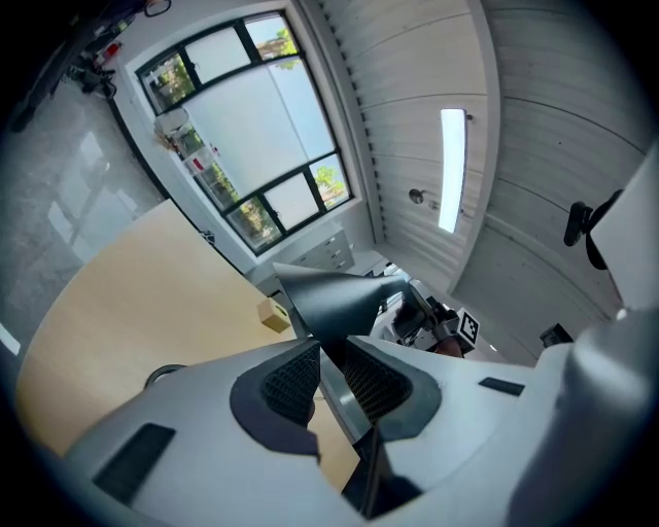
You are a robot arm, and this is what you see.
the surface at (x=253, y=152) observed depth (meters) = 1.8
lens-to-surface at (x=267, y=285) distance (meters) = 2.2
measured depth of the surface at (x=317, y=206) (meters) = 2.7
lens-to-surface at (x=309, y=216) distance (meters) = 2.7
